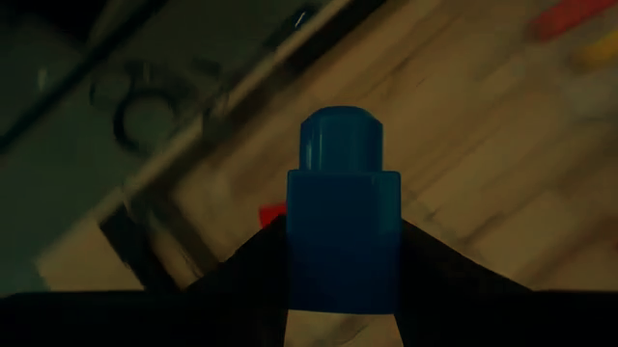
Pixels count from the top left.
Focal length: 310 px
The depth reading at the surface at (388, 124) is 13.0in.
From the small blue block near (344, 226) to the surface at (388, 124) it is 10.4in.
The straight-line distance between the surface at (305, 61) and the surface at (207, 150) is 5.9in.
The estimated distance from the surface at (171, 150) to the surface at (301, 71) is 6.8in.
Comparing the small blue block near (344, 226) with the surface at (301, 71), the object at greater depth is the surface at (301, 71).
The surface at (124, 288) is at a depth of 13.7in.
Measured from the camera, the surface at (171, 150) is 14.0in away.
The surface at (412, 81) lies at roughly 12.9in from the camera.
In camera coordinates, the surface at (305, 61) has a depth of 13.5in.
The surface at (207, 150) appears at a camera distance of 14.0in.
